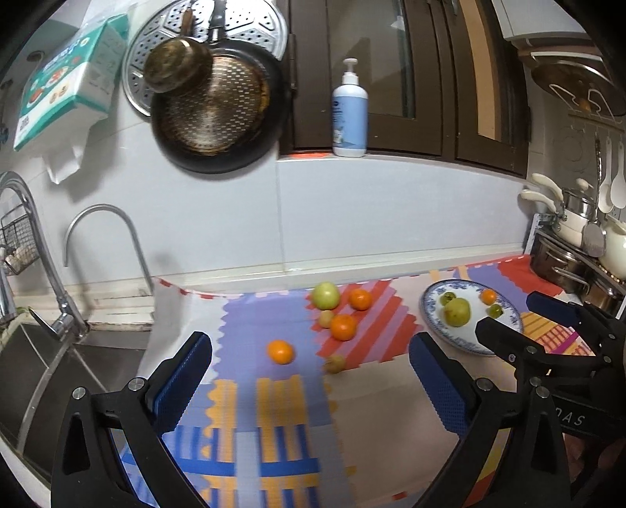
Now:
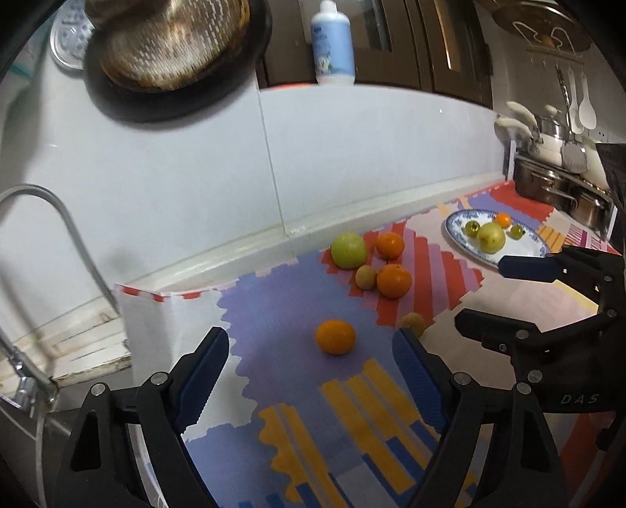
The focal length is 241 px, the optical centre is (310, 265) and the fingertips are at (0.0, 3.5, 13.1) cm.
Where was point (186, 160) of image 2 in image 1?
[217, 203]
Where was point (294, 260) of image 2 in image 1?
[285, 291]
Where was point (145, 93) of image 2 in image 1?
[191, 153]
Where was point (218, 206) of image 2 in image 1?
[237, 241]
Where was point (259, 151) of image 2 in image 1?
[271, 207]
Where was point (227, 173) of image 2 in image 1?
[246, 219]
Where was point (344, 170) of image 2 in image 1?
[342, 230]
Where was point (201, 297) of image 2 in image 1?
[213, 300]
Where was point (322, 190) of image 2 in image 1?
[319, 243]
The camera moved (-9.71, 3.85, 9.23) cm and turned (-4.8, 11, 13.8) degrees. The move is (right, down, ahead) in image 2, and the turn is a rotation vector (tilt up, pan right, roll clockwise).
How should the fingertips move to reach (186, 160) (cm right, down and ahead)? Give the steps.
In image 1: (217, 203)
Lens distortion: too large to triangulate
Depth ≈ 23.2 cm
Right of the camera ≈ -14.3 cm
Down from the camera ≈ -12.2 cm
From the fingertips = (right, down, depth) − fingertips = (-14.3, -12.2, 23.2) − (0.0, 3.5, 13.1) = (-14.3, -15.7, 10.1) cm
Would closing now pinch that exact spot? no
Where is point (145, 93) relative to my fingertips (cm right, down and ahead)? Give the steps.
In image 1: (191, 153)
Lens distortion: too large to triangulate
Depth ≈ 14.8 cm
Right of the camera ≈ -16.2 cm
Down from the camera ≈ -17.0 cm
From the fingertips = (right, down, depth) − fingertips = (-16.2, -17.0, 14.8) − (0.0, 3.5, 13.1) = (-16.2, -20.5, 1.7) cm
Would closing now pinch that exact spot? no
